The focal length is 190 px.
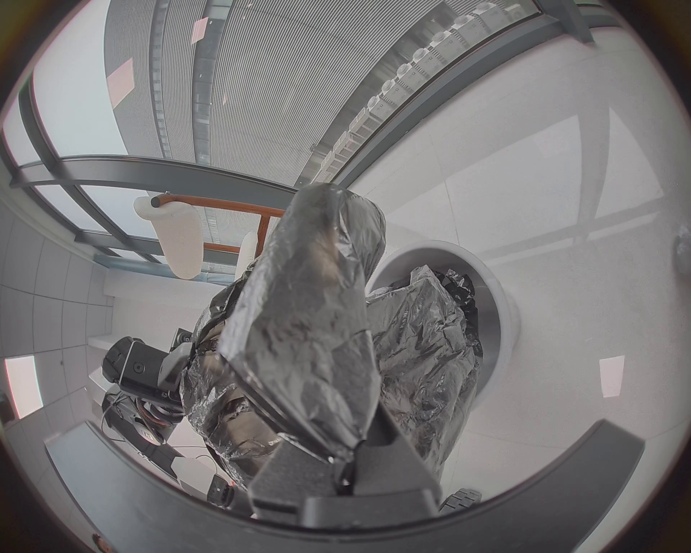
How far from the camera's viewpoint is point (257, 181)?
0.926 metres

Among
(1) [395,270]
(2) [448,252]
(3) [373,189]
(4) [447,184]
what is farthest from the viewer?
(3) [373,189]

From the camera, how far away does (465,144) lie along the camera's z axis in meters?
0.375

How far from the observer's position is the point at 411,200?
0.533 meters

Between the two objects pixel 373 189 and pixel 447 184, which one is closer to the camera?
pixel 447 184

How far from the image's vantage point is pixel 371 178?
2.399ft

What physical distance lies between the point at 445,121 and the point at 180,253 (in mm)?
991

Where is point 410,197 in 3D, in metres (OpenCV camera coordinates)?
(0.204, -0.248, 0.540)

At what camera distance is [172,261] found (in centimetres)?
55.1

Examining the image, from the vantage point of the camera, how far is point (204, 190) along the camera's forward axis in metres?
0.776

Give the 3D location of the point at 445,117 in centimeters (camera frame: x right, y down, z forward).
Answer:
(31.2, -49.1, 42.3)

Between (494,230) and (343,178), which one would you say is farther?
(343,178)

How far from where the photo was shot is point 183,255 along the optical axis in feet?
1.836

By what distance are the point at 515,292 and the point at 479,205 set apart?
0.205 m

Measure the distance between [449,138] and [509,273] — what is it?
0.411 m

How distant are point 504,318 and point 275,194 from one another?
112.7cm

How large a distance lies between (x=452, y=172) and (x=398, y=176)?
0.212 meters

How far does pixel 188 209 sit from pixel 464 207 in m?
0.722

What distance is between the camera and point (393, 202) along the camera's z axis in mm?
600

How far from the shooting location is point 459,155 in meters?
0.394

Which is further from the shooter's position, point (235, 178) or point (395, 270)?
point (235, 178)

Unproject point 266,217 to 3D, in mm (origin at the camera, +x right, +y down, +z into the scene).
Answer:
(-243, -185, 546)

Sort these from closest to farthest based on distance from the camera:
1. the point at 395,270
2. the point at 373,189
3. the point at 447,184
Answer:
1. the point at 395,270
2. the point at 447,184
3. the point at 373,189
